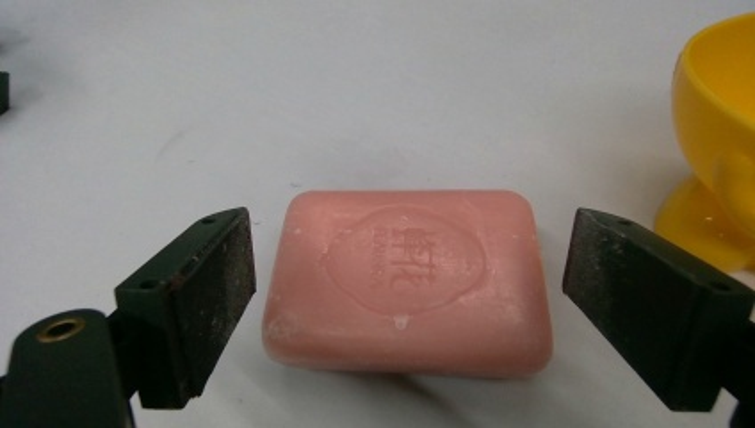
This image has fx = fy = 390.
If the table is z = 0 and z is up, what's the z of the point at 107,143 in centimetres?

0.0cm

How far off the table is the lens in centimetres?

12.7cm

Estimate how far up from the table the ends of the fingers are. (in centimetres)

2.8cm

